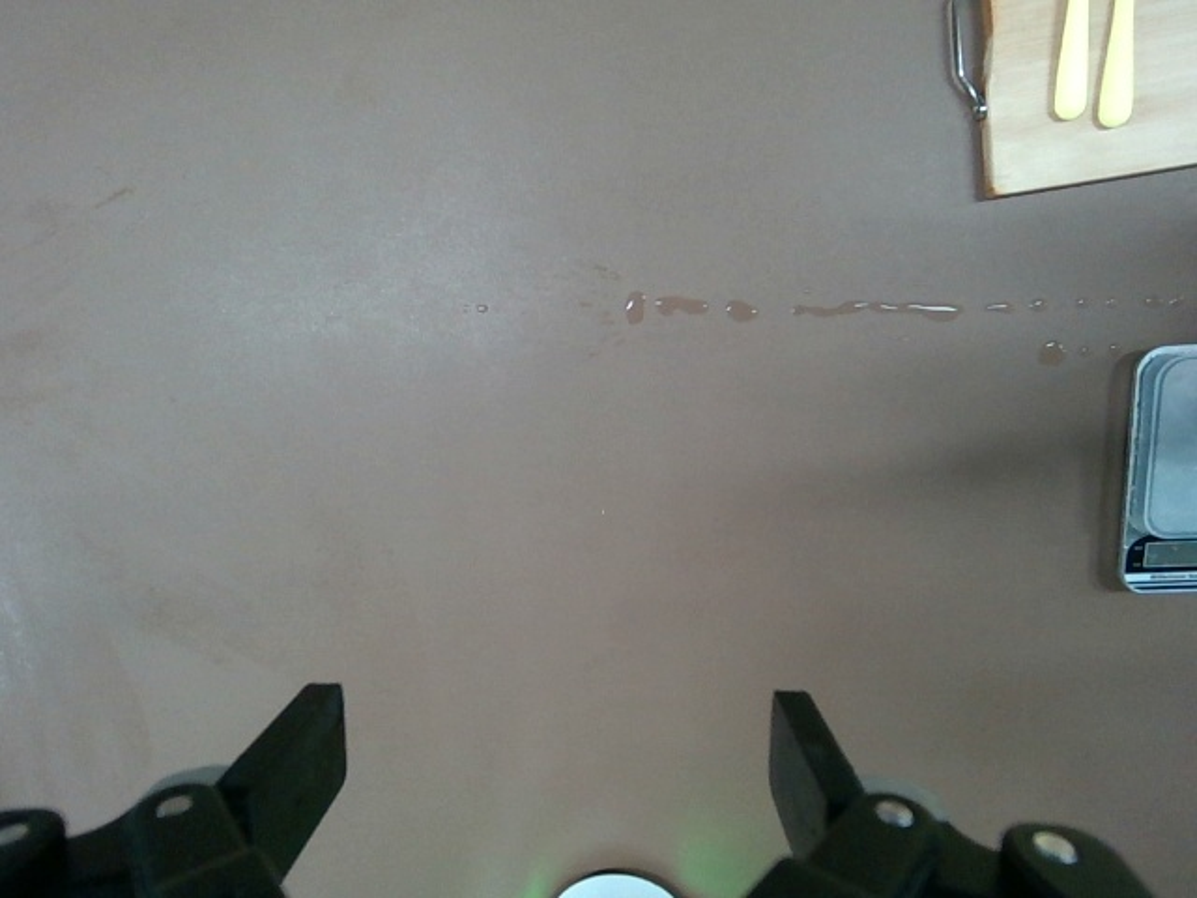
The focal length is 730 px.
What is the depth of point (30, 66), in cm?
58.5
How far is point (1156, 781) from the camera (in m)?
0.649
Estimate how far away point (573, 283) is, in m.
0.594
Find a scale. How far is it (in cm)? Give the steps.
Position in the image: (1162, 457)
Endpoints: (1158, 348), (1158, 592)
Apparent size = 592 - 348 = 244 px
Actual size: about 20.2 cm
Depth = focal length * actual size / apparent size = 730 * 20.2 / 244 = 60.4 cm
